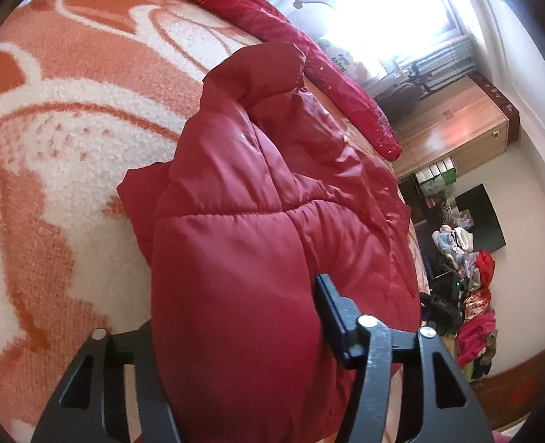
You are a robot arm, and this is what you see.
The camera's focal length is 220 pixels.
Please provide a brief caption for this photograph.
Gripper over a red padded garment indoors
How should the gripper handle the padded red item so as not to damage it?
Grip a fold gently and avoid snagging the fabric.
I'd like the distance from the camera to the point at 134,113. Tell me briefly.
Somewhere near 15.6 cm.
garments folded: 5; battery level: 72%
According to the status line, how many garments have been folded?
The status line states that 5 garments have been folded.
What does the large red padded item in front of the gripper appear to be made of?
It appears to be made of a smooth, slightly shiny synthetic fabric with soft padding inside.
